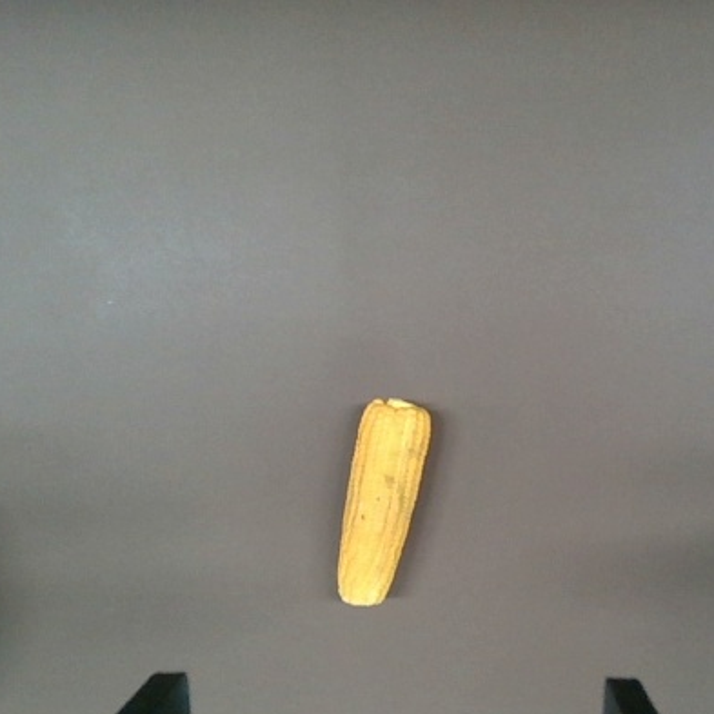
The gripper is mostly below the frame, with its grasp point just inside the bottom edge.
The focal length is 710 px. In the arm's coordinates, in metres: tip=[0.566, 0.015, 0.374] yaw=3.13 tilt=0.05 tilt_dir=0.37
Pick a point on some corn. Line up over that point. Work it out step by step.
Corn: at (391, 453)
Going straight down, the gripper lands at: (454, 450)
Error right in the picture ≈ -0.043 m
Error up in the picture ≈ 0.005 m
Picture right, in the arm's axes = (cos(yaw), sin(yaw)) = (cos(3.13), sin(3.13)) = (-1.000, 0.012)
Picture up, in the arm's axes = (-sin(yaw), cos(yaw)) = (-0.012, -1.000)
Move = error right · picture right + error up · picture up = -0.043 · (-1.000, 0.012) + 0.005 · (-0.012, -1.000) = (0.043, -0.006) m
Goal = tip + move = (0.566, 0.015) + (0.043, -0.006) = (0.609, 0.009) m
Distance to move = √(0.043² + (-0.006)²) = 0.043 m
Lined up before moving (within 0.02 m)? 0.043 ≥ 0.02, so no
